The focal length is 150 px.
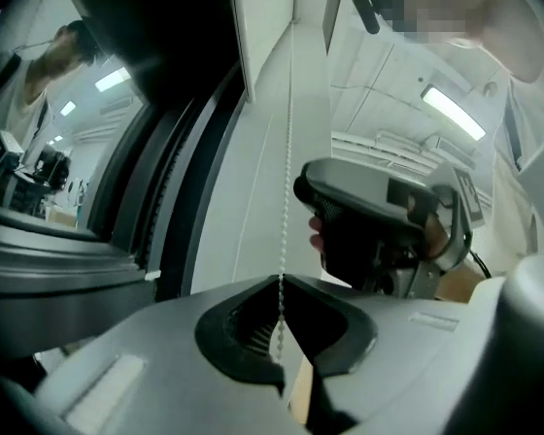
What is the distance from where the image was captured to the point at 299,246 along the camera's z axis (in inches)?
9.98

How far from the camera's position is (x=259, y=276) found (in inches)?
9.76

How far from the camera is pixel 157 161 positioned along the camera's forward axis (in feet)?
0.651

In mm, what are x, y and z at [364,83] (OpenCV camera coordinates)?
(991, -1438, 1033)

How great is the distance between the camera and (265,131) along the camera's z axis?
298 millimetres

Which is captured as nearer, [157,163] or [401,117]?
[157,163]

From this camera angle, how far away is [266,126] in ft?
0.985

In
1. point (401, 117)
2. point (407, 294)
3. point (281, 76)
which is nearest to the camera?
point (407, 294)

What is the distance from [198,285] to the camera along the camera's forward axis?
0.809 ft

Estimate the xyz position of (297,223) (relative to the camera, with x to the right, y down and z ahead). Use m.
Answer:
(0.046, 0.012, 0.260)

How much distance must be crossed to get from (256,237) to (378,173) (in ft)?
0.703

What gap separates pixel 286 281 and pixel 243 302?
38 mm

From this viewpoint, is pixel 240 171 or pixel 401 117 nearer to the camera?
pixel 240 171

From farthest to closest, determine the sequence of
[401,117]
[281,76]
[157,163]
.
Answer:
[401,117] > [281,76] > [157,163]

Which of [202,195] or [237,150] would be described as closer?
[202,195]

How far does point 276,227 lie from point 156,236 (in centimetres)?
19.5

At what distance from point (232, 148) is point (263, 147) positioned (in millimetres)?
68

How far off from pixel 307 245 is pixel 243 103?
0.367m

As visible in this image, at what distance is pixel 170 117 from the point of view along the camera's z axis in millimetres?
213

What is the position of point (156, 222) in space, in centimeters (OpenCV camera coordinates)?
(-17.3, 1.1, 19.1)

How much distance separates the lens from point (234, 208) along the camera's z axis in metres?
0.270

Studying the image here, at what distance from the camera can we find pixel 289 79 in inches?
13.17

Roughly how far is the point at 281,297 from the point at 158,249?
209 millimetres
